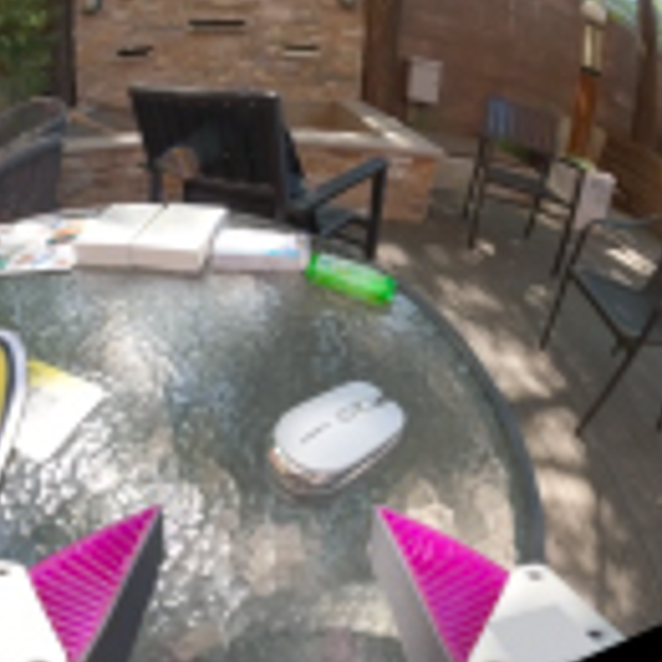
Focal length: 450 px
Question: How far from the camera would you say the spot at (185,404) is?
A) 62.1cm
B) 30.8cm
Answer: B)

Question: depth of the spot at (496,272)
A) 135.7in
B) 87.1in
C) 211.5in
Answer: B)

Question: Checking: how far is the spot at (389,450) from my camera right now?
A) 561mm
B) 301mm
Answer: B)

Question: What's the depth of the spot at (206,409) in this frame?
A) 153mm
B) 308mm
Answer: B)

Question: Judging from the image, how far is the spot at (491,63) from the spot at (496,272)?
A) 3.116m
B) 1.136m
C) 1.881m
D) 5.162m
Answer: A)

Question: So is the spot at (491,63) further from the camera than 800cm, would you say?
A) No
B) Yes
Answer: A)

